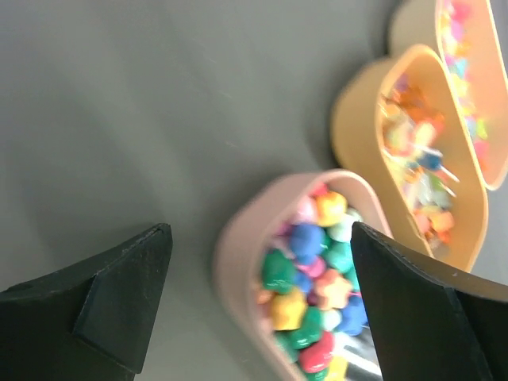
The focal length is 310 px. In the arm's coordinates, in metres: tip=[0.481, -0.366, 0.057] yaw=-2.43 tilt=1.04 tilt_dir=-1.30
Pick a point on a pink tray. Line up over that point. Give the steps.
Pink tray: at (239, 246)
Where the gripper would land: (251, 229)
Offset right in the picture: about -0.001 m
Offset up in the picture: about -0.009 m
Picture right, in the arm's axes = (cos(yaw), sin(yaw)) = (cos(-2.43), sin(-2.43)) = (-0.757, -0.653)
Picture up, in the arm's axes = (-sin(yaw), cos(yaw)) = (0.653, -0.757)
Move = offset right * picture right + offset up * picture up = -0.001 * (-0.757, -0.653) + (-0.009) * (0.653, -0.757) = (-0.005, 0.007) m
Goal = tip + move = (0.481, -0.366) + (-0.005, 0.007) = (0.476, -0.359) m
Length of the move = sqrt((-0.005)^2 + 0.007^2) = 0.009 m
Lined up before the move (within 0.02 m)? 0.009 < 0.02, so yes
